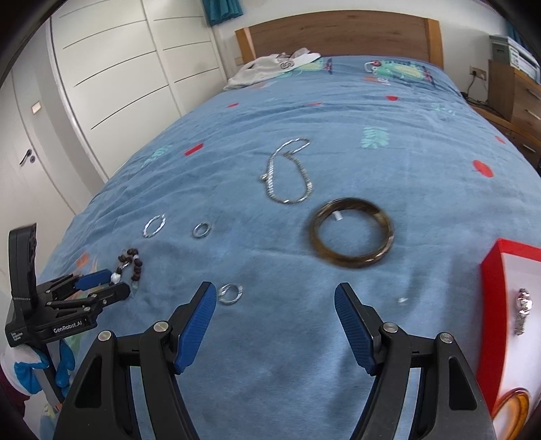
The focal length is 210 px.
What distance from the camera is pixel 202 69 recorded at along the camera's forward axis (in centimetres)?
125.7

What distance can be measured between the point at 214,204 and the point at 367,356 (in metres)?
0.228

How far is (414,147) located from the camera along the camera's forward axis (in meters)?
0.257

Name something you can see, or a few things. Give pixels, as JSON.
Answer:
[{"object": "plain ring", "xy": [202, 229]}, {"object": "red-edged white box", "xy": [507, 304]}, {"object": "brown bangle", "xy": [353, 232]}, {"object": "small ring", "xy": [231, 292]}, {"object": "silver chain", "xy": [287, 172]}]

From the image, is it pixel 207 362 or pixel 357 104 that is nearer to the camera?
pixel 207 362

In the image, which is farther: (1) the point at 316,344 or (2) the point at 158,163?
(2) the point at 158,163

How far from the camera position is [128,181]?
41.0 cm

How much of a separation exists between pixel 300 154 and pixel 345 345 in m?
0.249

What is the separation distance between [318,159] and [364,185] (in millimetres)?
81

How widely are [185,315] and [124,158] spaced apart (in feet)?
4.139

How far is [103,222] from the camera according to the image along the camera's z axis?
1.020 feet

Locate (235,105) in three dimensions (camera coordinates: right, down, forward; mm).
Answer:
(-143, -447, 641)

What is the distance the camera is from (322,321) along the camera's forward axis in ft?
0.433

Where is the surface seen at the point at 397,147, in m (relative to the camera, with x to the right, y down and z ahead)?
(0.187, -0.128, 0.262)

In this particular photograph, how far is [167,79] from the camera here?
1.003 metres

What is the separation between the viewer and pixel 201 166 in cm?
31.8

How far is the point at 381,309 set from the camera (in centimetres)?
12.5

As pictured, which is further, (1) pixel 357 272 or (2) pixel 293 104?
(2) pixel 293 104
